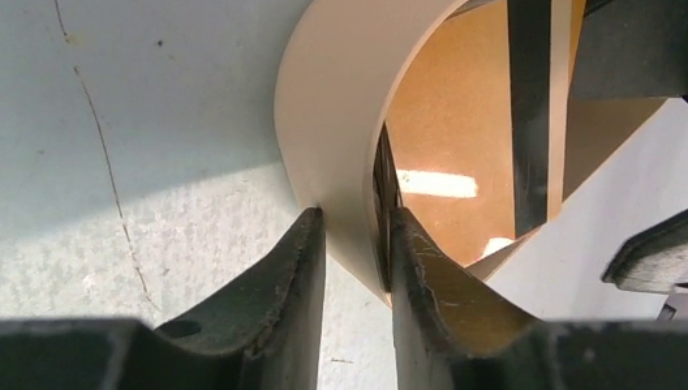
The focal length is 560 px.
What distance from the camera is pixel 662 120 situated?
37.8 cm

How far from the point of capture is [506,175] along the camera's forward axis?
0.522 ft

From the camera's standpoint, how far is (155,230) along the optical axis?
14.3 cm

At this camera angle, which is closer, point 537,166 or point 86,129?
point 86,129

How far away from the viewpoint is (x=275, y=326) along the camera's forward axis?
7.4 centimetres

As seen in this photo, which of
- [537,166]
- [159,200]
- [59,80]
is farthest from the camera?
[537,166]

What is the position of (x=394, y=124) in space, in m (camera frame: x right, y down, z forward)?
(0.012, -0.017, 0.133)

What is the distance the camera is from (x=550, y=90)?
0.493 ft

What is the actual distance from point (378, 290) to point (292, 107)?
0.165ft

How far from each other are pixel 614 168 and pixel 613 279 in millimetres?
252

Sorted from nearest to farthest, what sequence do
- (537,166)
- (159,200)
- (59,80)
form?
(59,80), (159,200), (537,166)

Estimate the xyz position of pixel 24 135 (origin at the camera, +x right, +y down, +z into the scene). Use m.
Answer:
(-0.063, -0.012, 0.111)

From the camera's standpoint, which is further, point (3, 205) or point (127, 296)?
point (127, 296)

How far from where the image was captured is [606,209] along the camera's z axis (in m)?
0.376

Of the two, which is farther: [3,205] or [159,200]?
[159,200]

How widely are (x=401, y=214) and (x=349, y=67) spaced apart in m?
0.037

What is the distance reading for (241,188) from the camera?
0.154 m

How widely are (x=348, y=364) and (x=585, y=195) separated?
0.190 metres

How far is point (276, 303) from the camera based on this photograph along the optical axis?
0.277 feet

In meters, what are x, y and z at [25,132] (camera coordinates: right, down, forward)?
(-0.063, -0.012, 0.111)

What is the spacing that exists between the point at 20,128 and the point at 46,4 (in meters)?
0.025

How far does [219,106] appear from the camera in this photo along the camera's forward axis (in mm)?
138

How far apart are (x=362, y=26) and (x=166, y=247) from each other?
7.6 cm
